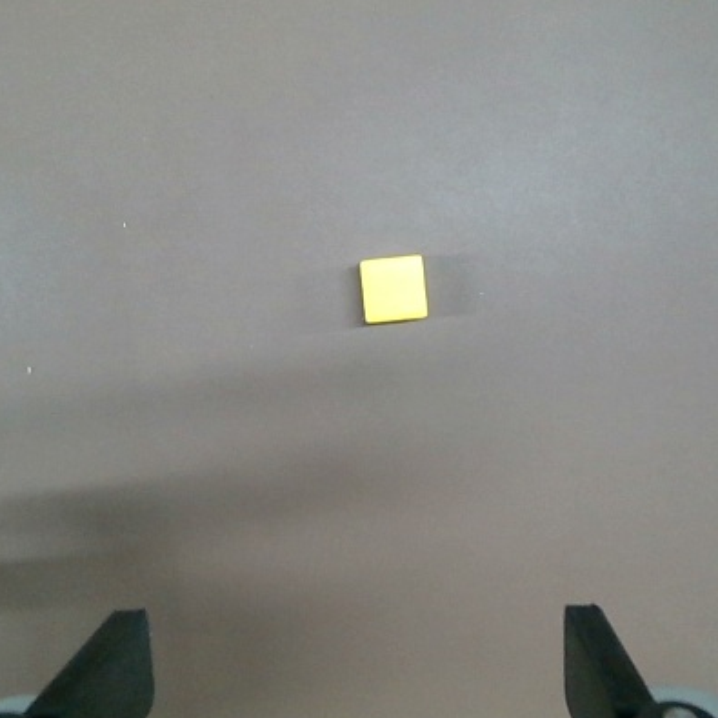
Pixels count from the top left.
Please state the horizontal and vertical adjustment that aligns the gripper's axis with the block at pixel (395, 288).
The gripper should go 7 mm right and 72 mm up.
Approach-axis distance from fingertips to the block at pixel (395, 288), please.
Around 422 mm forward.
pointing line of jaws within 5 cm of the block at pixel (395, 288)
nope
